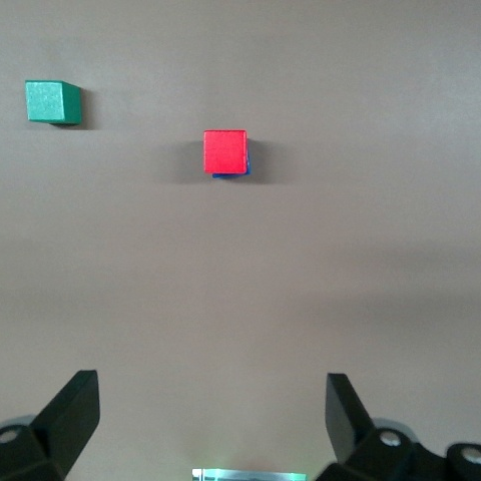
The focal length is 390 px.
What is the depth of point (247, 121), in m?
0.535
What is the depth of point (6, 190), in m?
0.565
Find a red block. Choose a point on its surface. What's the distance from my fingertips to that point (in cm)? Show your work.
Where the fingertips would meet: pixel (216, 383), depth ≈ 16.4 cm
Red block: pixel (224, 145), depth ≈ 45.5 cm
Ahead = object depth - fingertip depth = 45.5 - 16.4 = 29.1 cm
Right of the fingertips ≈ -0.9 cm
Down from the fingertips ≈ -17.3 cm
Distance = √(ahead² + right² + down²) = √(29.1² + (-0.9)² + (-17.3)²) = 33.9 cm
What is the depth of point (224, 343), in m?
0.607
